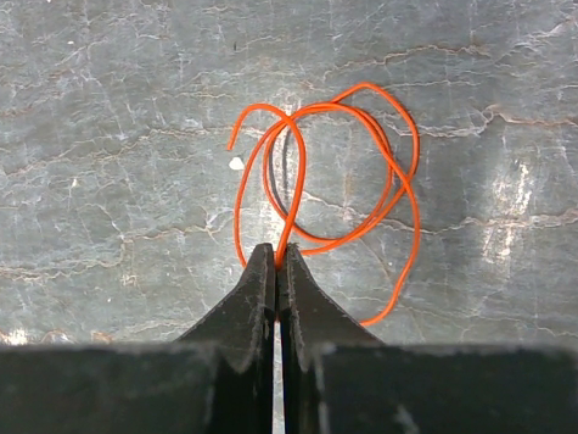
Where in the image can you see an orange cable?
(349,167)

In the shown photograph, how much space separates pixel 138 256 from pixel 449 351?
23.3 centimetres

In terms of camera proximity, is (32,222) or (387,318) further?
(32,222)

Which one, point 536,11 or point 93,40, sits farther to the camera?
point 93,40

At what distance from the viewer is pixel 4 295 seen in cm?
28.9

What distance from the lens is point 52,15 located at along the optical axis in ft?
0.793

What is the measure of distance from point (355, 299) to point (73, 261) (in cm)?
16.0

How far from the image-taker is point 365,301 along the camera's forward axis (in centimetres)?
21.2

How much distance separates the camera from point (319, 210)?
8.32 inches

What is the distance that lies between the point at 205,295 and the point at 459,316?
120 mm

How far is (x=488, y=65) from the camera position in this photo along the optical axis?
0.587 ft

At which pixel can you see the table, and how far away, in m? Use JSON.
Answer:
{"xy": [80, 53], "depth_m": 0.240}

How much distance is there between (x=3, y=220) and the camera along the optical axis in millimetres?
279

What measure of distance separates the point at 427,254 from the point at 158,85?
14.7 centimetres

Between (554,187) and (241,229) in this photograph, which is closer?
(554,187)

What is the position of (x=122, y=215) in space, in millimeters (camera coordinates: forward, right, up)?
(248, -87, 1)

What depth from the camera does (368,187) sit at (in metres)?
0.202

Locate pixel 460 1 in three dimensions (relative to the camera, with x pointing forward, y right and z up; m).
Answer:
(0.178, 0.065, 0.082)

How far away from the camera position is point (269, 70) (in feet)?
0.682
